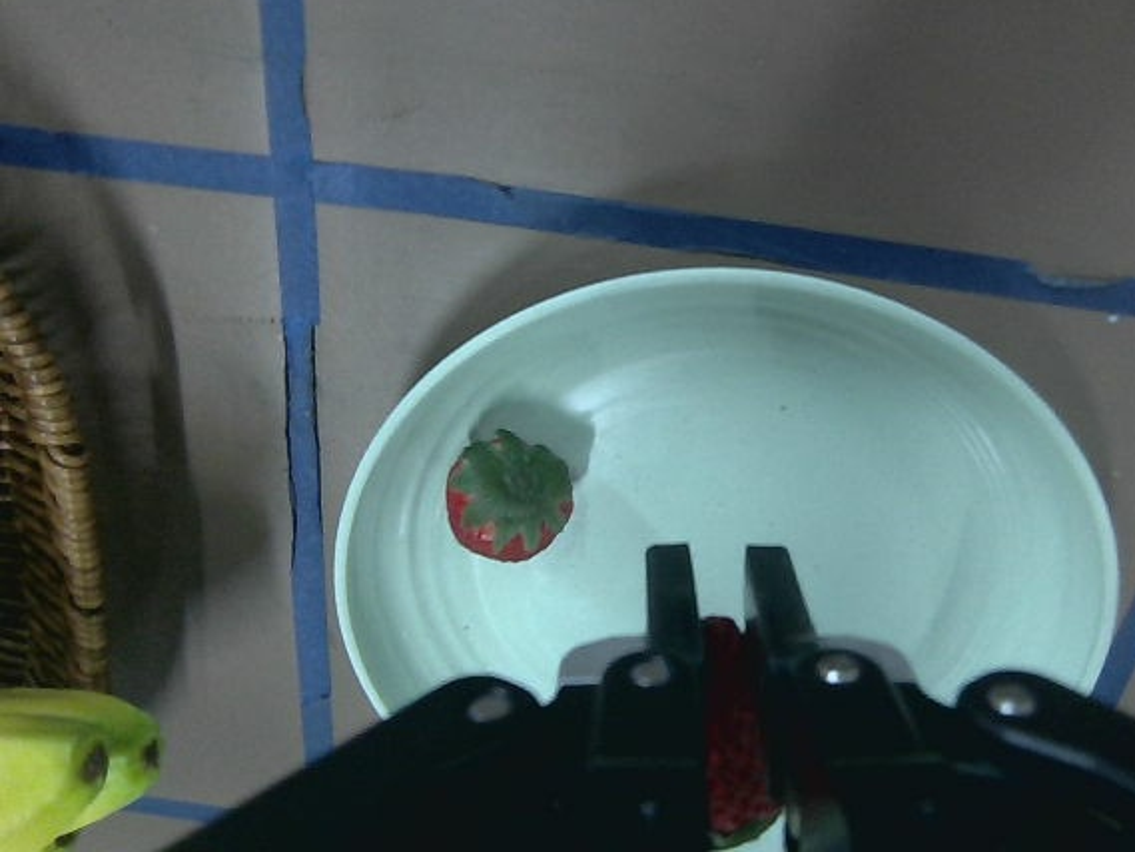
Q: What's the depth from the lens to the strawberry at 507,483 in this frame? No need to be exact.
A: Estimated at 9 in.
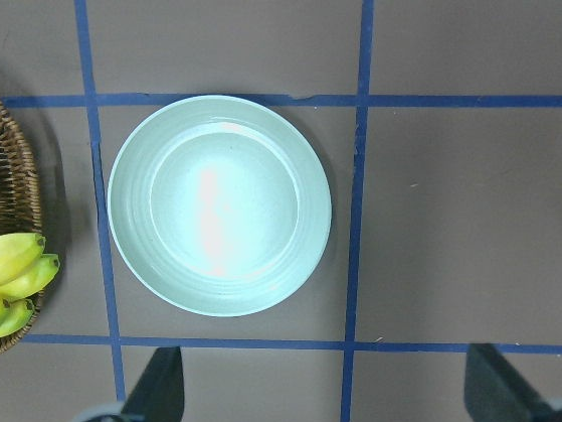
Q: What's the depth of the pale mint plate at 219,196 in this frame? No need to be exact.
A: Estimated at 17 in.
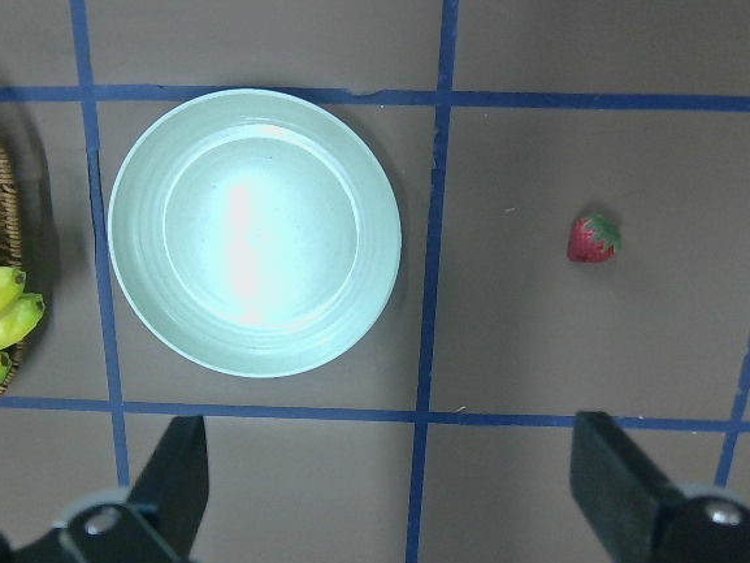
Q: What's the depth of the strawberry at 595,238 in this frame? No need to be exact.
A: Estimated at 16 in.
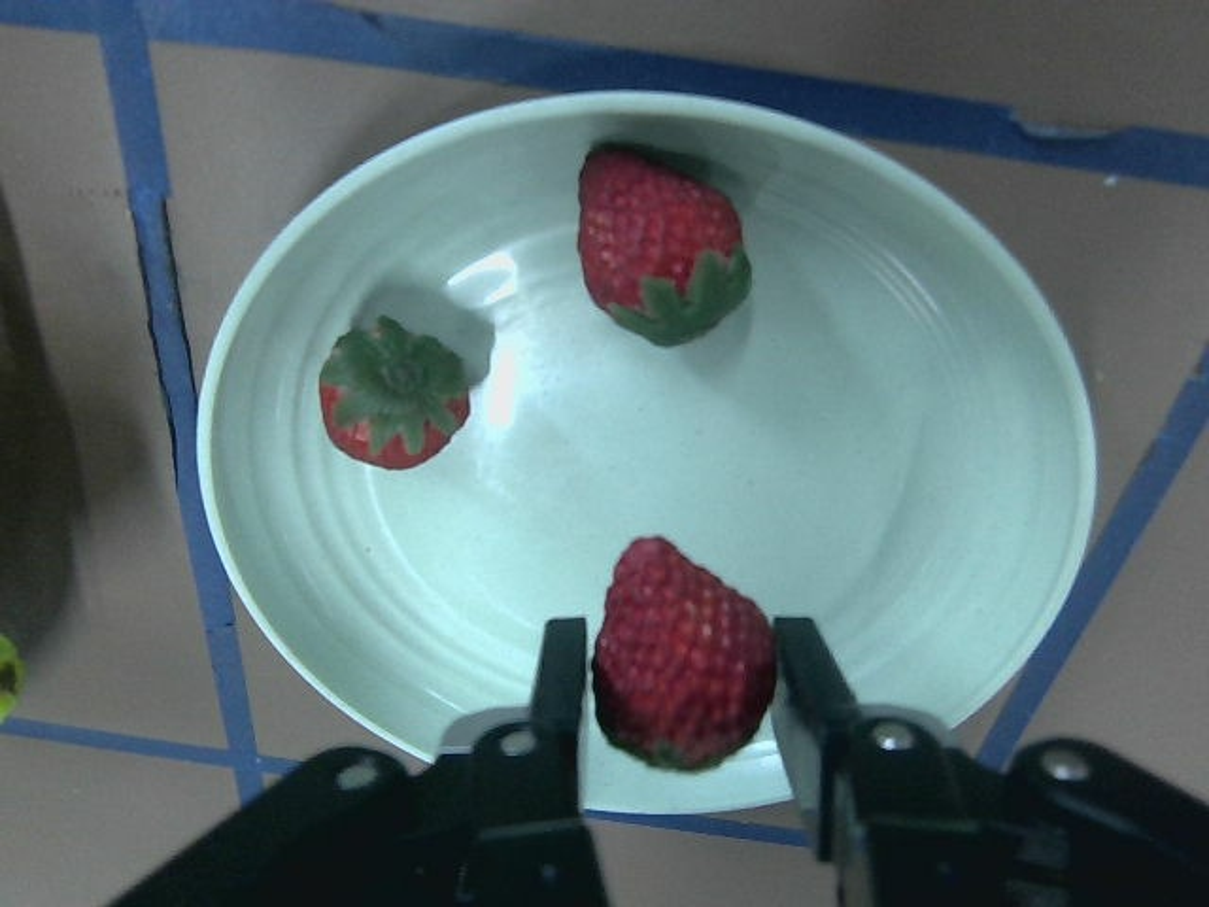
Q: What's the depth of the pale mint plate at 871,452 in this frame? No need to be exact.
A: Estimated at 8 in.
